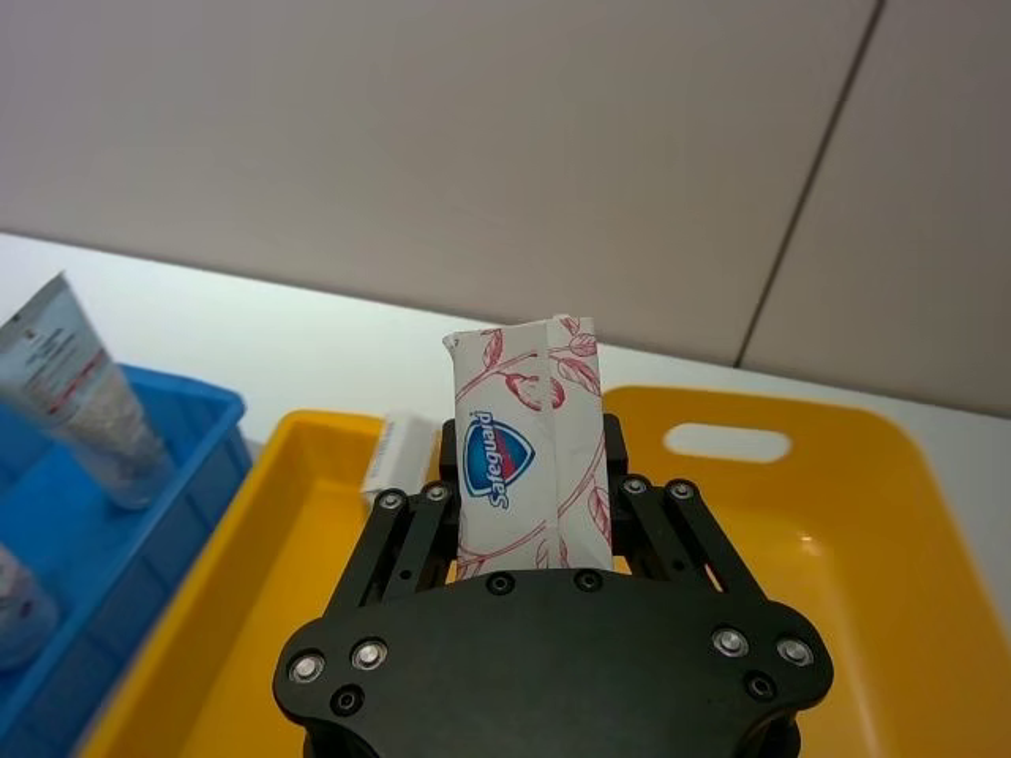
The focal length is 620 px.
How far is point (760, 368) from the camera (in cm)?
58.9
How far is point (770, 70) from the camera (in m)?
0.411
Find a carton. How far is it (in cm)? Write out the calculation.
Pixel: (522, 428)
Opposite edges: (456, 450), (601, 441)
Size in pixels = sqrt((601 - 456)**2 + (450 - 441)**2) = 145 px
Physical size ~ 3.6 cm
Distance from the camera = focal length * physical size / size in pixels = 620 * 3.6 / 145 = 15.4 cm
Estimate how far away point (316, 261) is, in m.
0.618
